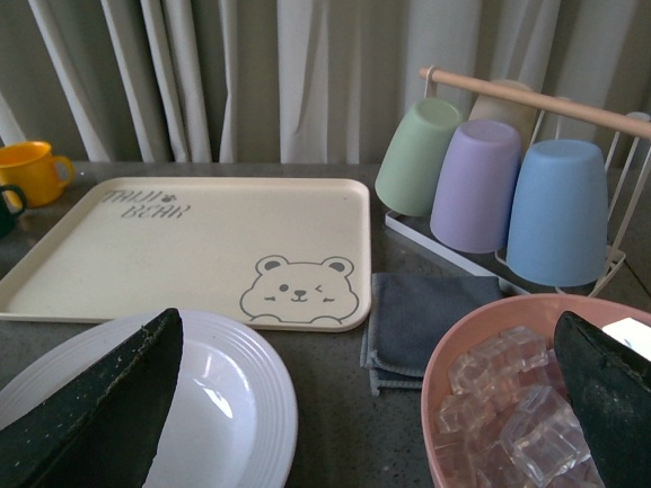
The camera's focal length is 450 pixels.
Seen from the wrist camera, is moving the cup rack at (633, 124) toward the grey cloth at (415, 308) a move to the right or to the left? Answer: Left.
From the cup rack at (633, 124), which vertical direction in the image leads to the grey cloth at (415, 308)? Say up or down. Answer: Down.
